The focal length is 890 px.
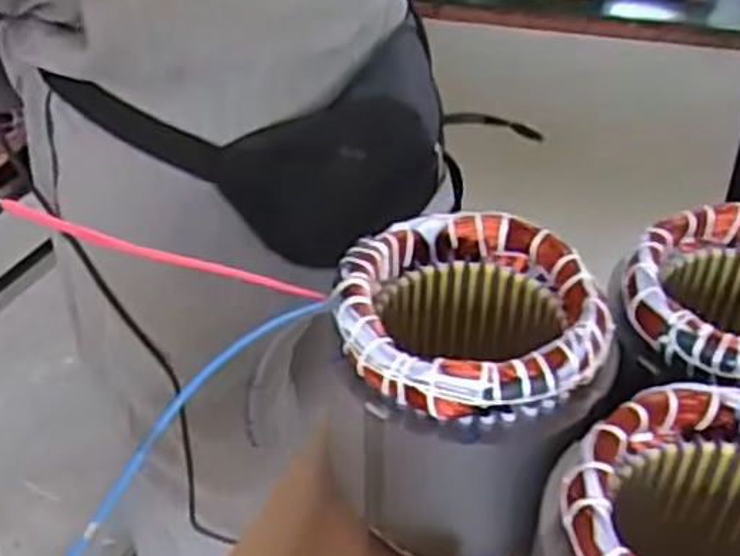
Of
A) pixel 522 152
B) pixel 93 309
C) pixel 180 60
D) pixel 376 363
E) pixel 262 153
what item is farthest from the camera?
pixel 522 152

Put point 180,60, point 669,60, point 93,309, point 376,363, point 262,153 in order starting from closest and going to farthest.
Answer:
point 376,363 → point 180,60 → point 262,153 → point 93,309 → point 669,60

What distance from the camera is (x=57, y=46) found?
0.574m

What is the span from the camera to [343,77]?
0.680 m

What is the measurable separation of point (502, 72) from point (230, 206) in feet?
2.494

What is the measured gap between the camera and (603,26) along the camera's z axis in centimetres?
125.0

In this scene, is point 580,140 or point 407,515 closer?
point 407,515

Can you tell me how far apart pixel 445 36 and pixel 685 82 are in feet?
1.137

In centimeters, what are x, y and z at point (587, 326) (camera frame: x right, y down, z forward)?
(10.8, 2.4, 44.0)

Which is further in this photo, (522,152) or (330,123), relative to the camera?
(522,152)

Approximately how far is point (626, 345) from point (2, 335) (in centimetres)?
147.3

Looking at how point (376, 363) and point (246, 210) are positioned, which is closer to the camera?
point (376, 363)

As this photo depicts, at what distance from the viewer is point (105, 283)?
27.93 inches

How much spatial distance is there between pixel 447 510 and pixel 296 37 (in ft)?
1.068

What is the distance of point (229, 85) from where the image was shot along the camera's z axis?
597 millimetres

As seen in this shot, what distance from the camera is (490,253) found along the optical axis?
0.517m

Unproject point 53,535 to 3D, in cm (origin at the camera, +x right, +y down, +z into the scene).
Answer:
(-49.9, 40.5, 142.1)

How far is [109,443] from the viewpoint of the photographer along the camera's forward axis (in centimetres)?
146.7

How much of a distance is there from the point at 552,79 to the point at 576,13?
10.9cm

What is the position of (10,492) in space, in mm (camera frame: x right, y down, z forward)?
(-581, 346, 1459)

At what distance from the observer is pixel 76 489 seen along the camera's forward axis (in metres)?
1.448

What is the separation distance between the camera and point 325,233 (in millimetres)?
679

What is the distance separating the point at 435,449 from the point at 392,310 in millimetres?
95
